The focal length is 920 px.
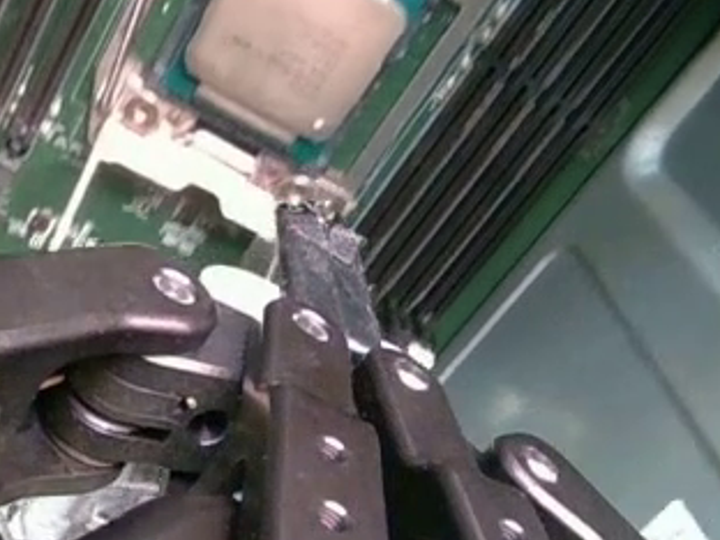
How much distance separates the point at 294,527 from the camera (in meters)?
0.079

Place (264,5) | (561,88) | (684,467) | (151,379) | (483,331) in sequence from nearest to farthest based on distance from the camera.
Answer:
(151,379), (684,467), (264,5), (561,88), (483,331)

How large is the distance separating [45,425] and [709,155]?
18.3 cm

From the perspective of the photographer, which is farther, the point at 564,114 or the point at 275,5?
the point at 564,114

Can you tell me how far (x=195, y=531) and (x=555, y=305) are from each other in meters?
0.183

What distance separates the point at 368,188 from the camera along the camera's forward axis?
0.253 metres

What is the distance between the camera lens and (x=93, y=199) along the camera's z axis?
0.245m

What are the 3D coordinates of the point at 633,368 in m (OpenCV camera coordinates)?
(0.061, 0.022, 0.215)

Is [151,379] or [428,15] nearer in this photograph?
[151,379]

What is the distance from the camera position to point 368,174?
0.250 m

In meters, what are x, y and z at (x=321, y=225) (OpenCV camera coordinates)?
(-0.007, -0.008, 0.168)

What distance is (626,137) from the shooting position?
0.258m

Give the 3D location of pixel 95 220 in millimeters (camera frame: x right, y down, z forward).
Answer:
(-73, -14, 248)

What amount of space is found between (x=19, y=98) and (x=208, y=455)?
0.145 metres

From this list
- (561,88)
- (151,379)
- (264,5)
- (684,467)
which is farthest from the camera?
(561,88)

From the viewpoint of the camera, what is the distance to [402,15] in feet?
0.731

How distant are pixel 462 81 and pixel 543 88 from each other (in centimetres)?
2.1

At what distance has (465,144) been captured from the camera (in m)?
0.247

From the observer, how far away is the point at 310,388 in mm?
108

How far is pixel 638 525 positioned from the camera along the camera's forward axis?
191mm

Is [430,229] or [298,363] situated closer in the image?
[298,363]

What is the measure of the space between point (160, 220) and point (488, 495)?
0.168m

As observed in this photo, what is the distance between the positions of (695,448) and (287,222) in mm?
94
